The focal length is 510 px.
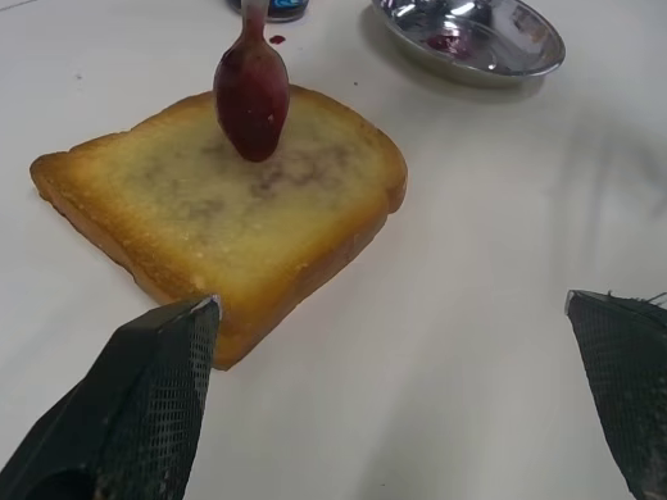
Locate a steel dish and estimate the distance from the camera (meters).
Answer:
[468,41], 0.382 meters

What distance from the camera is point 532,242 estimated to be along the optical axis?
0.825 feet

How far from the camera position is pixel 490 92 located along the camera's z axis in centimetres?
34.5

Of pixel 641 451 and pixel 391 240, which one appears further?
pixel 391 240

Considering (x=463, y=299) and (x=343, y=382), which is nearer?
(x=343, y=382)

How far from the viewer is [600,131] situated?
34.0 centimetres

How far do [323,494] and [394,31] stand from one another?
284mm

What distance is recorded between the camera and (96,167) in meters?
0.203

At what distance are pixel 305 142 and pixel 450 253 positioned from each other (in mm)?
85

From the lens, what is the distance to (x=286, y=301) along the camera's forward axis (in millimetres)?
185

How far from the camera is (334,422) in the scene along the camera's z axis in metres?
0.171

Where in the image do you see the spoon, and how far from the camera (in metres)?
(253, 82), 0.180 metres

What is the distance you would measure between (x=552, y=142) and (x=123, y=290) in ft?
0.871

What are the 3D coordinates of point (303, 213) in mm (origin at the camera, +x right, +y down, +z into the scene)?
(-12, -14, 204)

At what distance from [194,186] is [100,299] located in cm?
5.5

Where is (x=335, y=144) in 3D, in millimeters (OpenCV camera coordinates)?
(1, -50, 240)

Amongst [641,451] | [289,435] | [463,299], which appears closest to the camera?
[641,451]

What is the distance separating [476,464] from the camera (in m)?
0.170

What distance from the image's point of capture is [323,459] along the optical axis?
16.2cm
